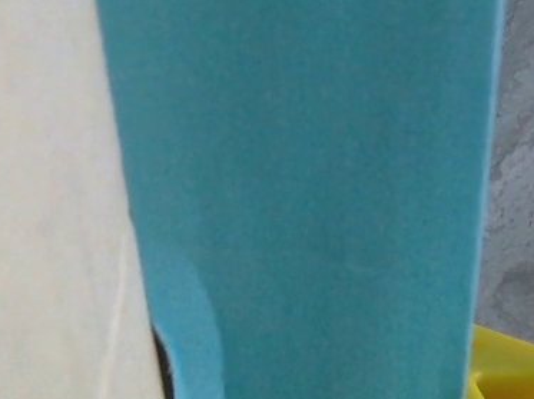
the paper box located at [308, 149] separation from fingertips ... 5.4 cm.
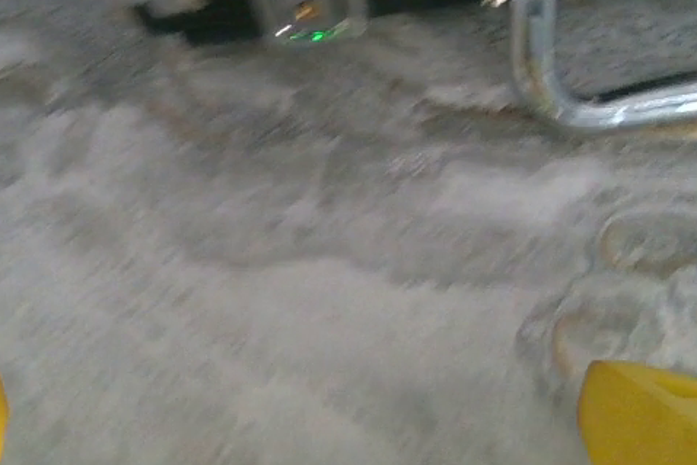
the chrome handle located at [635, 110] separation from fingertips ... 10.1 cm.
